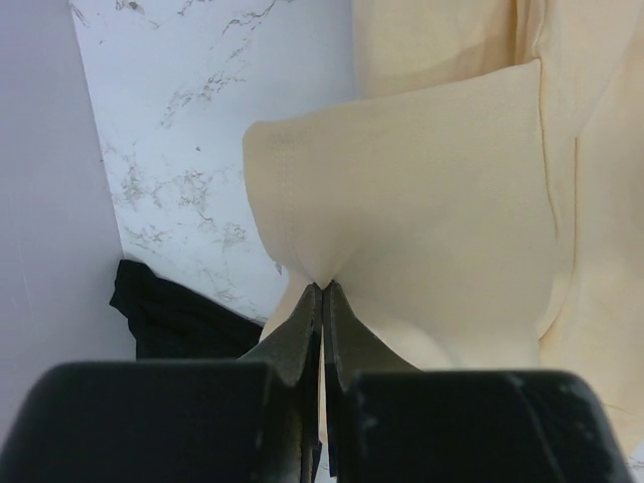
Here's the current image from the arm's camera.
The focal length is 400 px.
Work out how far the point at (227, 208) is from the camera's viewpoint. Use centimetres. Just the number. 29.5
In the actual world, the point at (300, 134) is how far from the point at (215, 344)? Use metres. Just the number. 0.227
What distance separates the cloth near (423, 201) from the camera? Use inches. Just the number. 6.9
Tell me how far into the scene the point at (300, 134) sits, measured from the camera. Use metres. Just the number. 0.164
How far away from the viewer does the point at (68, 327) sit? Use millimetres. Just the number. 340
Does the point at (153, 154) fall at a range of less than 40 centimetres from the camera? yep
